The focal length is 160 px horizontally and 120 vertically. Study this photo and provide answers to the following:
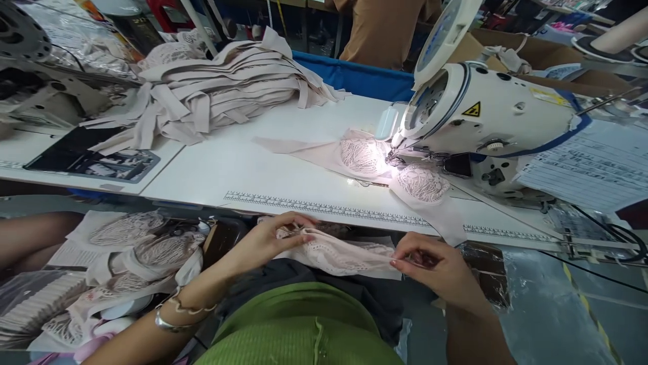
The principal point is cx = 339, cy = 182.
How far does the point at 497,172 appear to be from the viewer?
36.2 cm

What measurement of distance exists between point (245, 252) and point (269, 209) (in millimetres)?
116

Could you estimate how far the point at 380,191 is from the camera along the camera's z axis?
0.357 metres

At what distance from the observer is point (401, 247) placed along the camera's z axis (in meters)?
0.213

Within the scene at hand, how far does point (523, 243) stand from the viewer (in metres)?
0.355

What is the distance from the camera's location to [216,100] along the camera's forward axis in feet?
1.099

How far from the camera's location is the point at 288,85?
0.405 m

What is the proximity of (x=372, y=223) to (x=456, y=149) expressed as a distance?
0.237 meters

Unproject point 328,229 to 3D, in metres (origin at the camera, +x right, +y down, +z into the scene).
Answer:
(-0.029, 0.165, 0.423)

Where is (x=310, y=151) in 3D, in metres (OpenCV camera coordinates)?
(-0.067, -0.098, 0.377)

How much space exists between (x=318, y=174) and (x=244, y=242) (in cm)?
20.6

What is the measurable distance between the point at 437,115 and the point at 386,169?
206mm

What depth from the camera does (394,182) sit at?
1.157 feet

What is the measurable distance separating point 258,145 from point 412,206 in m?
0.379

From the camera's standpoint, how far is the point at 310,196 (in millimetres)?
329

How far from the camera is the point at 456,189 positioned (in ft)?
1.295

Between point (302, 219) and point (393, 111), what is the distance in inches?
11.37

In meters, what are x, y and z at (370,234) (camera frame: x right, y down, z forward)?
(0.086, 0.188, 0.432)
